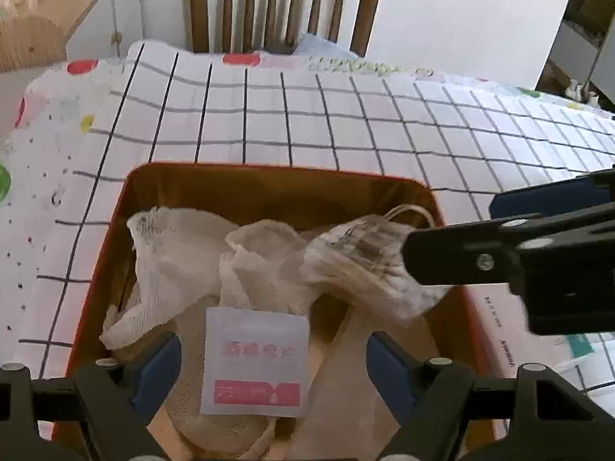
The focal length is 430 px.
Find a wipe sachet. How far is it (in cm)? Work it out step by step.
Location: (255, 362)
Endpoints: (253, 415), (260, 311)
Span in pixels = sqrt((260 - 253)**2 + (415 - 311)**2) = 104 px
Real span ~ 4.8 cm
Depth = focal length * real span / span in pixels = 430 * 4.8 / 104 = 19.8 cm
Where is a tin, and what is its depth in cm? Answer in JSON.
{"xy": [279, 176], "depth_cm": 25.2}
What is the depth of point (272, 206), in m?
0.267
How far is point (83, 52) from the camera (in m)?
0.543
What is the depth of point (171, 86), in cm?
39.8
